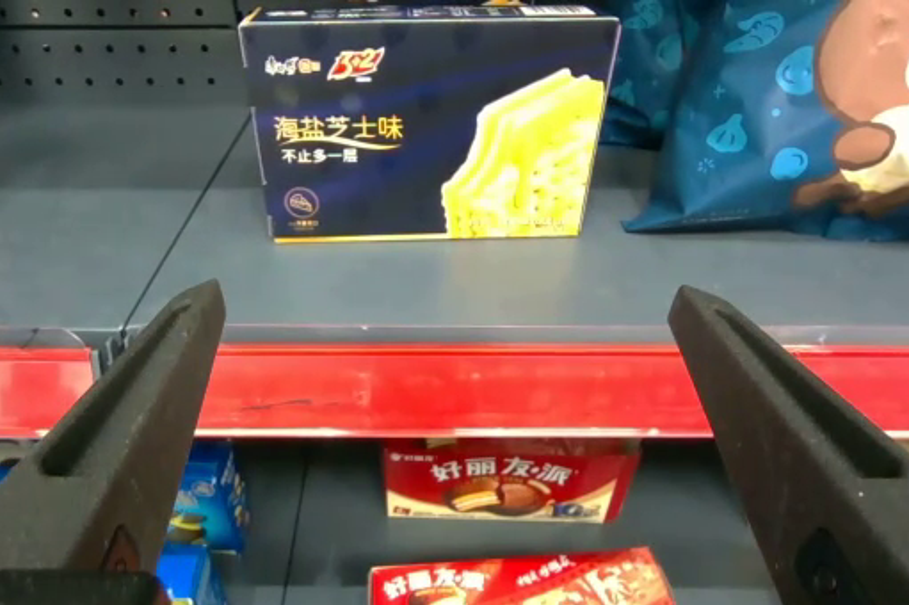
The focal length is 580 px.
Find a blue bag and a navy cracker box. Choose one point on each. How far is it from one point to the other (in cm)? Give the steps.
Blue bag: at (806, 107), depth ≈ 26.1 cm
Navy cracker box: at (427, 123), depth ≈ 26.9 cm
Difference across the image ≈ 17.2 cm
Depth difference = 26.9 - 26.1 = 0.8 cm
Distance = √(difference across the image² + depth difference²) = √(17.2² + 0.8²) = 17.2 cm
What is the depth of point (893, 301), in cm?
26.1
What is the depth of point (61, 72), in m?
0.462
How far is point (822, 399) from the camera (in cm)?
9.0
